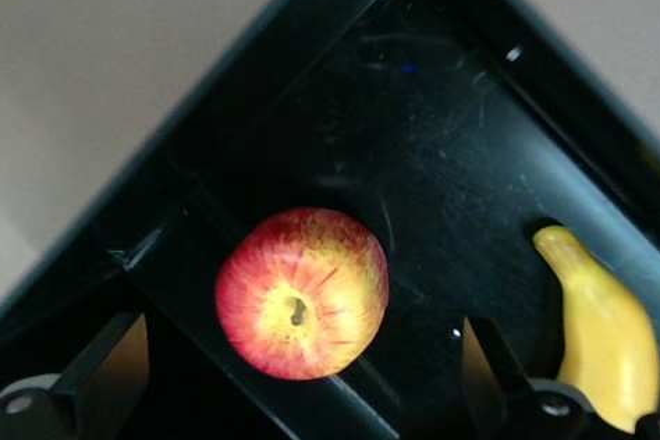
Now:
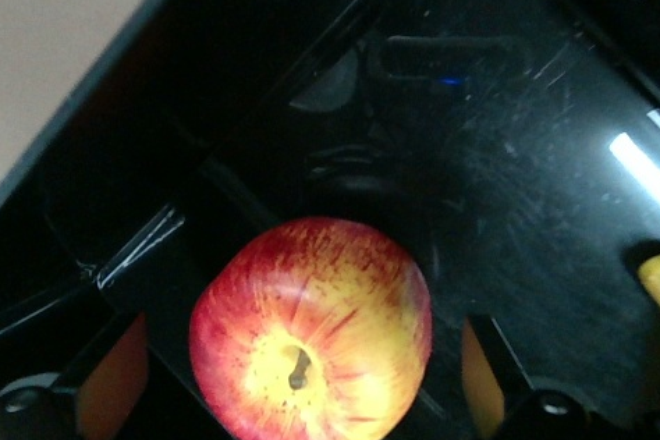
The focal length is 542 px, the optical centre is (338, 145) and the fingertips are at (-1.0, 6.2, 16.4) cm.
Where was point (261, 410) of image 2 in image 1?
[271, 342]
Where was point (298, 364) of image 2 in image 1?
[297, 308]
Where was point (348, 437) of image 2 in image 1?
[333, 356]
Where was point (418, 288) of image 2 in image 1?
[378, 256]
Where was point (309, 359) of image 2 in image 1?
[304, 304]
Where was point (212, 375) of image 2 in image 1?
[235, 319]
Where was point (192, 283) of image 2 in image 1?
[205, 262]
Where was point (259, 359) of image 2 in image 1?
[269, 307]
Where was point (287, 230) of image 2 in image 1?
[284, 216]
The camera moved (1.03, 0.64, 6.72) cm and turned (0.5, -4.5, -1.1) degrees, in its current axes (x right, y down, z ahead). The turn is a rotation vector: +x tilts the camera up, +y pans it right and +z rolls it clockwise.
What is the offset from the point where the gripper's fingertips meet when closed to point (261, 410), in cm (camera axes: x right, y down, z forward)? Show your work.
Same point in image 1: (271, 342)
Lens distortion: small
With the camera's turn undone = (271, 342) rotated by (-0.5, 4.5, 1.1) degrees = (310, 345)
Parallax in y = 345 − 410 = -65 px
Pixels from centre = 345 − 145 = 200 px
Depth = (focal length × move down − pixels from centre × move ahead) / parallax = (542 × 0.64 − 200 × 6.72) / (-65) = (346.88 − 1344) / (-65) = -997.12 / (-65) = 15.3 cm
Right of the camera = (x − centre x) × depth / focal length = (261 − 338) × 15.3 / 542 = -2.2 cm
Down from the camera = (y − centre y) × depth / focal length = (410 − 145) × 15.3 / 542 = 7.5 cm
From the fingertips = (right, down, depth) − fingertips = (-2.2, 7.5, 15.3) − (-1.0, 6.2, 16.4) = (-1.2, 1.3, -1.1) cm
Between the fingers? maybe
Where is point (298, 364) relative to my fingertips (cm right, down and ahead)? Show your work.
Same point in image 1: (297, 308)
Lens distortion: small
With the camera's turn undone = (297, 308) rotated by (-0.5, 4.5, 1.1) degrees = (336, 312)
Parallax in y = 312 − 364 = -52 px
Pixels from centre = 312 − 145 = 167 px
Depth = (focal length × move down − pixels from centre × move ahead) / parallax = (542 × 0.64 − 167 × 6.72) / (-52) = (346.88 − 1122.24) / (-52) = -775.36 / (-52) = 14.9 cm
Right of the camera = (x − centre x) × depth / focal length = (298 − 338) × 14.9 / 542 = -1.1 cm
Down from the camera = (y − centre y) × depth / focal length = (364 − 145) × 14.9 / 542 = 6.0 cm
From the fingertips = (right, down, depth) − fingertips = (-1.1, 6.0, 14.9) − (-1.0, 6.2, 16.4) = (-0.1, -0.2, -1.5) cm
Between the fingers? yes
